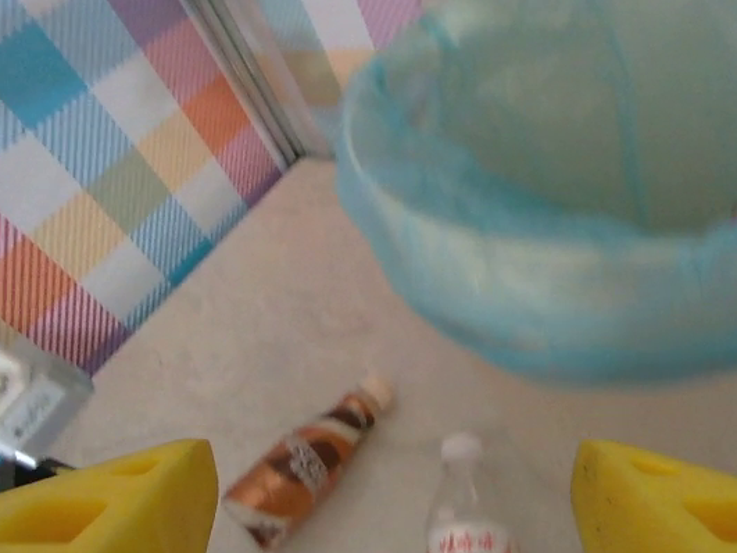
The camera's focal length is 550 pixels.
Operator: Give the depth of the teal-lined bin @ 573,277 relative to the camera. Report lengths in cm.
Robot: 16.0
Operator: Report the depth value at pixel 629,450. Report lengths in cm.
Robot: 8.3
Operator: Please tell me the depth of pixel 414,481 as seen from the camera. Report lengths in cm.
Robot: 44.9
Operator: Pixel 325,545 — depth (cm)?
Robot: 44.1
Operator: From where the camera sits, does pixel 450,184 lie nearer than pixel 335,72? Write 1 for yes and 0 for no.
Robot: 1
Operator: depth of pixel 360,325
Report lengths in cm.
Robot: 58.6
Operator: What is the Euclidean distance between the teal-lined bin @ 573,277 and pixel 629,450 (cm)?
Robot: 8.4
